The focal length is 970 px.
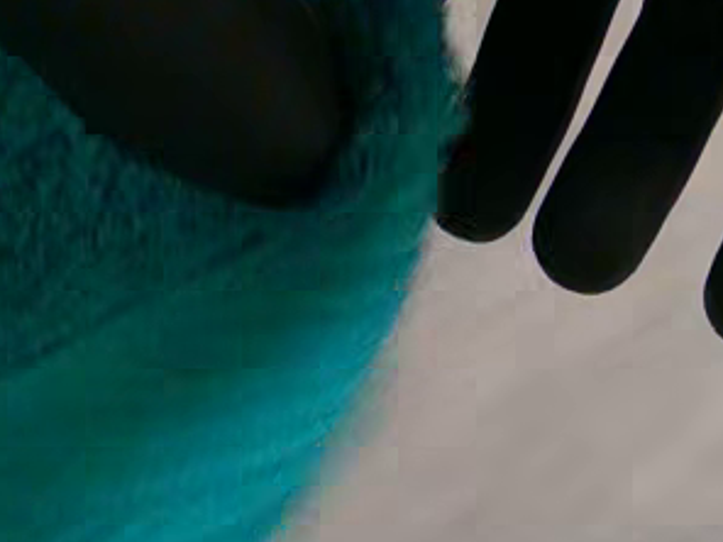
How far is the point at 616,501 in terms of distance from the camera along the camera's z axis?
0.582m

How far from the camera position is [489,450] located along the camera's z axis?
22.53 inches

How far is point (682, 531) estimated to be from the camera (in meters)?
0.586

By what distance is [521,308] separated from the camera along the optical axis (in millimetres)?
573

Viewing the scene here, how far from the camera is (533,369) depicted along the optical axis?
1.885 feet

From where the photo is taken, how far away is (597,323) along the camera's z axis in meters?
0.578

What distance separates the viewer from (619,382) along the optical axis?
0.580 m

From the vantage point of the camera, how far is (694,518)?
0.587 metres

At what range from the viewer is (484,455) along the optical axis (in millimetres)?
572
